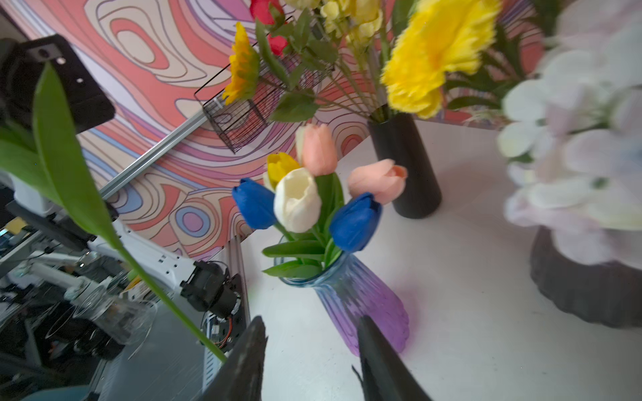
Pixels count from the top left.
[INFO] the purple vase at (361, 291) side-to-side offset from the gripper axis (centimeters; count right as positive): 6.3
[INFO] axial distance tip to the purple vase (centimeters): 14.3
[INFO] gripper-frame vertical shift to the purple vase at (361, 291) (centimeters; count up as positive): -13.5
